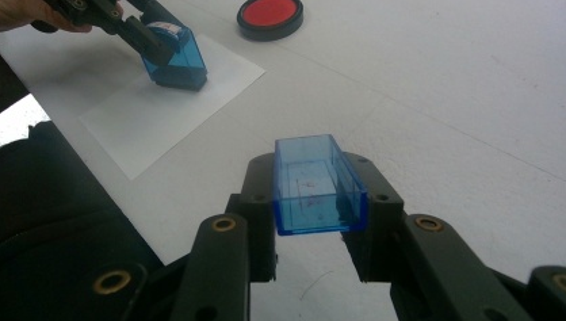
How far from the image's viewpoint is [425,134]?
0.209 meters

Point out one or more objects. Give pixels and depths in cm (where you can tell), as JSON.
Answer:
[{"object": "cap", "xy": [318, 184]}, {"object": "stamp", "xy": [175, 56], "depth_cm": 24.2}]

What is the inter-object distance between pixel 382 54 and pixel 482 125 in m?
0.101

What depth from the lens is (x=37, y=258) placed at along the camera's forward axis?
0.199m

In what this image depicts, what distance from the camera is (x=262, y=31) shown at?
0.933ft

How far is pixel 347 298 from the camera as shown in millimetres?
159

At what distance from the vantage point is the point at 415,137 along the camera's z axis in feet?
0.684

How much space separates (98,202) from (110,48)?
199mm

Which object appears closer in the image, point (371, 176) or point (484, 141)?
point (371, 176)

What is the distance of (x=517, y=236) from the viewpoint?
6.46 inches

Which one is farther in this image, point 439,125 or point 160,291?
point 439,125

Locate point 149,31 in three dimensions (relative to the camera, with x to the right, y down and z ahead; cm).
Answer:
(-10.4, -10.0, 22.6)

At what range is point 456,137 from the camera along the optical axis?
8.02 inches

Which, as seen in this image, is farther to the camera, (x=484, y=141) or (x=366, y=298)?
(x=484, y=141)

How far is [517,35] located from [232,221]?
300mm

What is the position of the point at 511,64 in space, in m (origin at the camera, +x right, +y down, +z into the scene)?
(0.181, -0.076, 0.233)

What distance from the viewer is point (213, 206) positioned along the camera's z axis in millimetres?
202

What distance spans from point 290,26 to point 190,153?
15.9 centimetres
